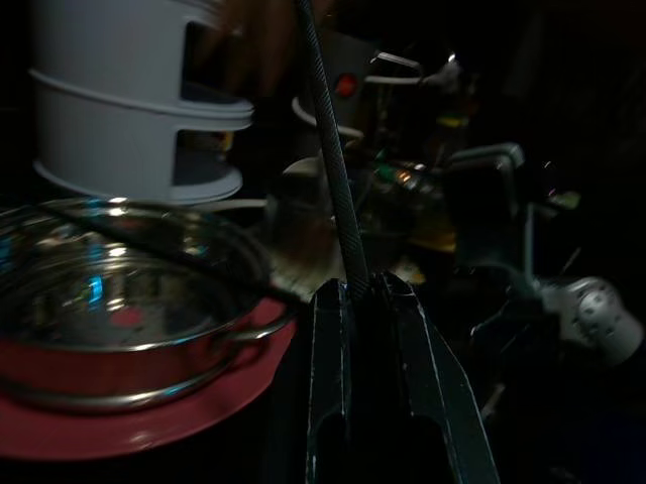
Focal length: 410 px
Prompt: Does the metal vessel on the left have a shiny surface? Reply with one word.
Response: Yes

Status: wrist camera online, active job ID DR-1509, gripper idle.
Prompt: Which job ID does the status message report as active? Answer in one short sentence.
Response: The active job ID is DR-1509.

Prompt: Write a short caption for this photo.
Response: Shiny metal cookware in a dim, cluttered scene

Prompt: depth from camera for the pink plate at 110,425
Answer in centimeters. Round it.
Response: Its depth is about 19 centimeters.

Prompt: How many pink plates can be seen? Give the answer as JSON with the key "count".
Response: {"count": 1}

